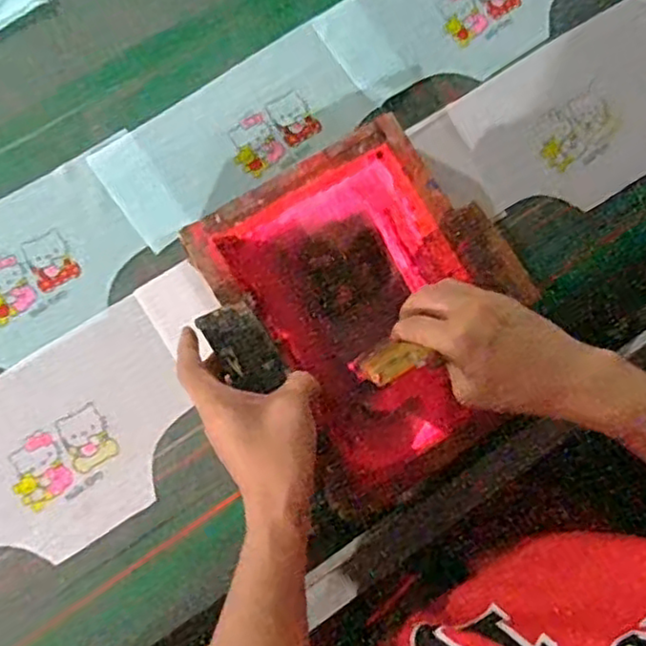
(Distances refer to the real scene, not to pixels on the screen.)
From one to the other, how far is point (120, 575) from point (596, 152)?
54.1cm

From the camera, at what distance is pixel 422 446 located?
1.774ft

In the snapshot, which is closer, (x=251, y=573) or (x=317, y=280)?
(x=251, y=573)

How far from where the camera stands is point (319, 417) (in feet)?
1.778

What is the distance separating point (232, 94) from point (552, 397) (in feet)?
1.260

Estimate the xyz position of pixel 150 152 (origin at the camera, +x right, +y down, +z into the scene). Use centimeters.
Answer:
(-14.8, -14.9, 59.0)

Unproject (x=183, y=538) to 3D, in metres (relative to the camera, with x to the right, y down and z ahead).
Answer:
(-0.109, 0.171, 0.544)

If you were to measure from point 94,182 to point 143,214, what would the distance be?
0.051 m

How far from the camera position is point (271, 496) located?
439 mm

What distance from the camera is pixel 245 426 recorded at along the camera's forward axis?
45.2 cm

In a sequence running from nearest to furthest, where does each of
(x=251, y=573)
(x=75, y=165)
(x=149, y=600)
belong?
1. (x=251, y=573)
2. (x=149, y=600)
3. (x=75, y=165)

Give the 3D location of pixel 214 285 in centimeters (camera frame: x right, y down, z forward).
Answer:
(-8.3, -2.9, 52.6)

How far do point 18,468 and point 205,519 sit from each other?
0.150 metres

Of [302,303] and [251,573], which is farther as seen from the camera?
[302,303]

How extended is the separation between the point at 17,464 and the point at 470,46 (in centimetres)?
53.1

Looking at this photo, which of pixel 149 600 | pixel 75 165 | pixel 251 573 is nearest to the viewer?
pixel 251 573

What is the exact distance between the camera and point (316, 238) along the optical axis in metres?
0.558

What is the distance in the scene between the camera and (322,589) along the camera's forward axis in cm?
52.3

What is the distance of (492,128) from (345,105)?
134 mm

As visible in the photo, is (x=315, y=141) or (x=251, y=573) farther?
(x=315, y=141)

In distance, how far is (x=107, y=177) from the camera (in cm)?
58.7

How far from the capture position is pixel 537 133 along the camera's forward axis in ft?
1.940

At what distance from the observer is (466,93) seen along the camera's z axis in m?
0.604
